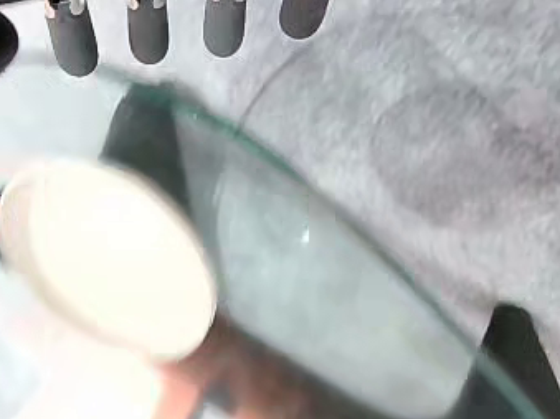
**Question:** Tell me the distance from the viewpoint to pixel column 559, row 126.
1: 67 centimetres 2: 25 centimetres 3: 15 centimetres 4: 41 centimetres
**Answer:** 1

**Question:** Is pixel column 189, row 338 less than 30 centimetres out from the lens?
1: Yes 2: No
**Answer:** 2

**Question:** Please tell me the depth of pixel column 435, row 198 as seen from the camera.
1: 36 centimetres 2: 77 centimetres 3: 8 centimetres 4: 17 centimetres
**Answer:** 2

**Question:** Is pixel column 550, row 314 further back in the scene than pixel column 128, row 307?
1: Yes 2: No
**Answer:** 1

**Question:** So how far is pixel column 435, row 198 from pixel column 128, row 307?
1: 124 centimetres 2: 49 centimetres 3: 198 centimetres 4: 78 centimetres
**Answer:** 2

**Question:** what depth is pixel column 88, row 282 at
1: 71 centimetres 2: 43 centimetres 3: 26 centimetres 4: 117 centimetres
**Answer:** 2

**Question:** Quick one: depth of pixel column 139, row 296?
1: 11 centimetres 2: 5 centimetres 3: 42 centimetres 4: 21 centimetres
**Answer:** 3

**Question:** How far from pixel column 559, row 126 is pixel column 189, row 338?
1: 88 centimetres 2: 29 centimetres 3: 50 centimetres
**Answer:** 3

